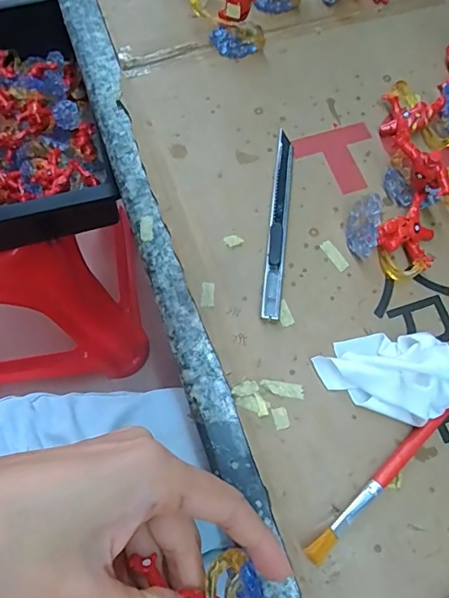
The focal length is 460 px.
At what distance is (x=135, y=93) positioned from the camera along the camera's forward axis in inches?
12.90

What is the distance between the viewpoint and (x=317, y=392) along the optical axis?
0.256 metres

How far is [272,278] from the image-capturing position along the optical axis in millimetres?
273

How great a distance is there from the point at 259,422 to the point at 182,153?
0.593 feet

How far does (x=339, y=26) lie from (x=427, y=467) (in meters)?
0.318

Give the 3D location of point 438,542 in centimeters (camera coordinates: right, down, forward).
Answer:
(10.7, 12.2, 23.2)

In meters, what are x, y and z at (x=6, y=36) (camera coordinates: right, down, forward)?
(-0.280, -0.337, 0.593)

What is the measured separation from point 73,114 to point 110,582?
539 mm

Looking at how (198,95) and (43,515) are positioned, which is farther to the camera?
(198,95)

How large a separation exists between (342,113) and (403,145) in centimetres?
7.4

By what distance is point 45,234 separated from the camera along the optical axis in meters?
0.535

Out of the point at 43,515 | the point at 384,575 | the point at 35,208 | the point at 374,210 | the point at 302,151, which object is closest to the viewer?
the point at 43,515

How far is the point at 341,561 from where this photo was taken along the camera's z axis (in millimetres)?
228

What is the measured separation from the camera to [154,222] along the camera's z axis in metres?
0.299

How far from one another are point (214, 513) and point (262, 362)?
97 mm

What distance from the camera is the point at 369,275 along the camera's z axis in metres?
0.282

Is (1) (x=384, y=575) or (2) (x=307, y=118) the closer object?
(1) (x=384, y=575)

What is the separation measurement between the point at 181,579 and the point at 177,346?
11.9 centimetres

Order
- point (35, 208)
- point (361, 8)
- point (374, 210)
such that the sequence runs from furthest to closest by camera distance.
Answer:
point (35, 208)
point (361, 8)
point (374, 210)

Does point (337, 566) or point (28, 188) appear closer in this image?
point (337, 566)

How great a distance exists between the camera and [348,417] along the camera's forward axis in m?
0.252

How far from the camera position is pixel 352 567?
0.746 ft

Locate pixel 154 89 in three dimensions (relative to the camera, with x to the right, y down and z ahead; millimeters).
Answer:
(-49, -148, 327)
